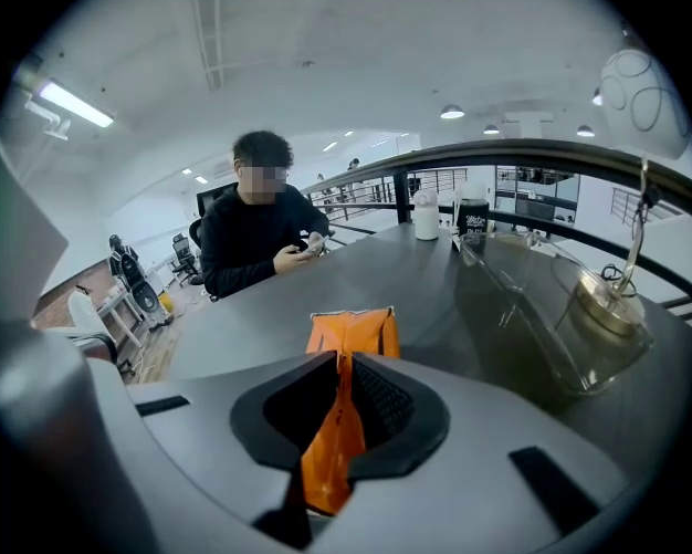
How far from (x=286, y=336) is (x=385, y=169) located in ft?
2.677

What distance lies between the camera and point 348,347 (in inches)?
4.56

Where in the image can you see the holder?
[524,314]

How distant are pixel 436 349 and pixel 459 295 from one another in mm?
113

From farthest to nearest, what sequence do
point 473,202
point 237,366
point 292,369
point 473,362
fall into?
point 473,202
point 237,366
point 473,362
point 292,369

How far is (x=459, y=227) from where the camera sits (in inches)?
12.31

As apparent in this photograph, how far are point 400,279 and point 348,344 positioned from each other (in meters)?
0.229

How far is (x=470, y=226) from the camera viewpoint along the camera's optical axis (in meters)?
0.297

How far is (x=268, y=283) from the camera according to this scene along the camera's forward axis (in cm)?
42.1

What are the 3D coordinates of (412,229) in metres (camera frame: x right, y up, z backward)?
(0.230, 0.163, -0.541)

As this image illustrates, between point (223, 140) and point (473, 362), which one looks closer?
point (473, 362)

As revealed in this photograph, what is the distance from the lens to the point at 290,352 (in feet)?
0.737

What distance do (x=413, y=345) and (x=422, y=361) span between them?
2.4 cm

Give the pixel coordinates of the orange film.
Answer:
[354,330]

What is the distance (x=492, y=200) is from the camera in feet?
14.854

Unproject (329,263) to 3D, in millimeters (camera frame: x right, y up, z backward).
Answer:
(-43, 35, -443)

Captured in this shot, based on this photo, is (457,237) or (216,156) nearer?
(457,237)

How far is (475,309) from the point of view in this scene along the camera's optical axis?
208 millimetres

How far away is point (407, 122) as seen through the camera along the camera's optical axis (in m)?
3.180
